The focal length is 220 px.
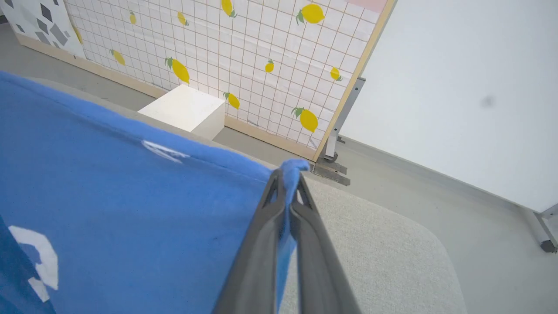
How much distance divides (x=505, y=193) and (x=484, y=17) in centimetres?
85.7

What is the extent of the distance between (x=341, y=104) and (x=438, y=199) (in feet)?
2.346

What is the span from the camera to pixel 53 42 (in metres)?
1.069

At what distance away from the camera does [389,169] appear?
1.105 metres

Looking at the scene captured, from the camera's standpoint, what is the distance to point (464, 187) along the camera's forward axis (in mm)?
1086

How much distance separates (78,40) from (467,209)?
208.0cm

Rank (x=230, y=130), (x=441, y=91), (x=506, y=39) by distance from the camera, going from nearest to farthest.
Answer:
(x=506, y=39) < (x=441, y=91) < (x=230, y=130)

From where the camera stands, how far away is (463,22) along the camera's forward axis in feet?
2.240

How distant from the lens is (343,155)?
1.105 metres

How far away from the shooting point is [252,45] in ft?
2.508

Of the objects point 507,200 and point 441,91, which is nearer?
point 441,91

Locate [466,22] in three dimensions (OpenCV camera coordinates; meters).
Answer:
(0.619, -0.443, 0.680)

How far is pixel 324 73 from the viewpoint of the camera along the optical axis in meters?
0.750

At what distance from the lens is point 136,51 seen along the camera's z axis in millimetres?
936

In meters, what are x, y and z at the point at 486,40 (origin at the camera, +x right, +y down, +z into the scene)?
(0.699, -0.392, 0.693)

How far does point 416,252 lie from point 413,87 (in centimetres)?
71.3

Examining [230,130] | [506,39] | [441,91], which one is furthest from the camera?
[230,130]

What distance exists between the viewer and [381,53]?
32.29 inches

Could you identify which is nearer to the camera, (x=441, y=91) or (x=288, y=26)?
(x=288, y=26)

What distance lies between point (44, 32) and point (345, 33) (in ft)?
4.931

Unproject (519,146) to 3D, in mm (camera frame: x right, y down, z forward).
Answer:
(1012, -43, 862)

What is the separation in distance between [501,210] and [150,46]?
6.099 feet

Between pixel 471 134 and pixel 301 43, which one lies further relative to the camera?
pixel 471 134
